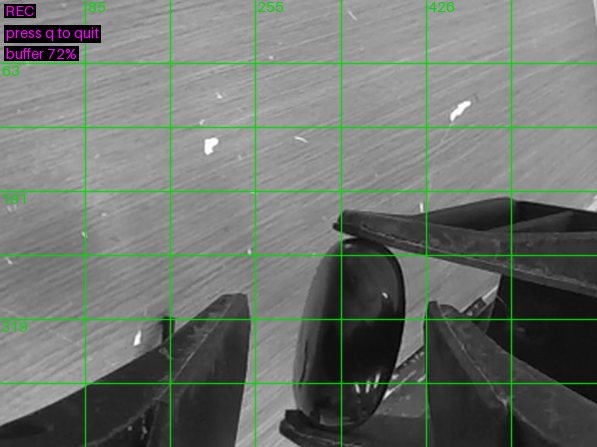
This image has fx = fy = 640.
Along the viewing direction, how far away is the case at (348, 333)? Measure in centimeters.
14.4 centimeters
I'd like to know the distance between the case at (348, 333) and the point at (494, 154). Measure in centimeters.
42.6 centimeters
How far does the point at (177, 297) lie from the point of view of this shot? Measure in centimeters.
33.4 centimeters
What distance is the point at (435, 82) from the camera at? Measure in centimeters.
47.7 centimeters
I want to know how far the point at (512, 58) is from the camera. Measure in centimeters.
55.2 centimeters
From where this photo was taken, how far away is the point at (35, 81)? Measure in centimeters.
28.7 centimeters
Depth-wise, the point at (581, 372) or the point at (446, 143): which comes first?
The point at (581, 372)
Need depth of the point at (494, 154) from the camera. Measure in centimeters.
53.3 centimeters
